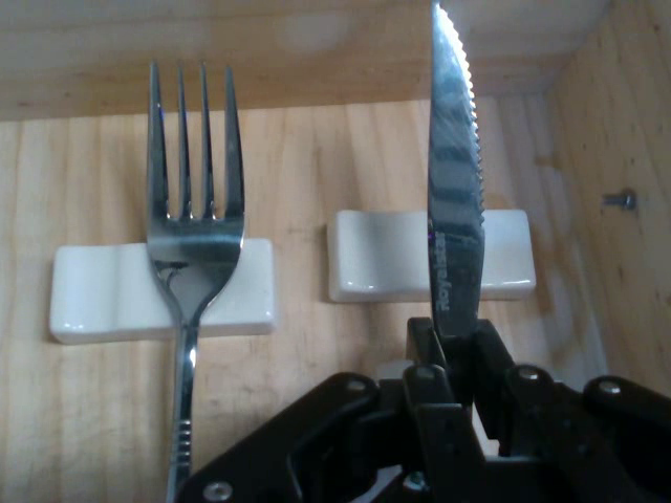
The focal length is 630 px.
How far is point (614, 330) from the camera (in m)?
0.231
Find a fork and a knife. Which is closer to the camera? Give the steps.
Fork: pixel (191, 232), depth ≈ 21.8 cm
Knife: pixel (456, 210), depth ≈ 16.8 cm
Compare the depths: 16.8 < 21.8
Closer to the camera: knife
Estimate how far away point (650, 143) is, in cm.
20.4
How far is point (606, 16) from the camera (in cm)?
22.2
